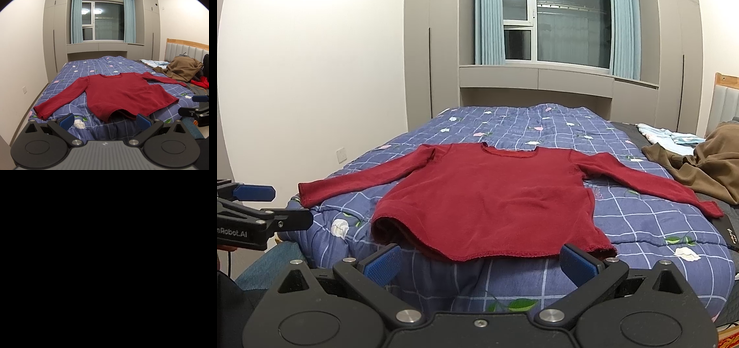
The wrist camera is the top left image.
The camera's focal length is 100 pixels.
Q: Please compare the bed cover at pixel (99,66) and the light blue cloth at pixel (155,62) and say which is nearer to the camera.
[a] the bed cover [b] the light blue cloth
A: a
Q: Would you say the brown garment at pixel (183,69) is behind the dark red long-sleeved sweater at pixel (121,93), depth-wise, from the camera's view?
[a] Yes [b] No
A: a
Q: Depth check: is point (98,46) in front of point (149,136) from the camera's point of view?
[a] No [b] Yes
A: a
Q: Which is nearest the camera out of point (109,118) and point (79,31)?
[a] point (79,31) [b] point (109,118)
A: b
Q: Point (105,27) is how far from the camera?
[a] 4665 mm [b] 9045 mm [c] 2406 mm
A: c
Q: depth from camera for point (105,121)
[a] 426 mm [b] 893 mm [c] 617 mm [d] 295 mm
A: d
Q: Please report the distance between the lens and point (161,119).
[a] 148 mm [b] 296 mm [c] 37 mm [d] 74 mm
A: b
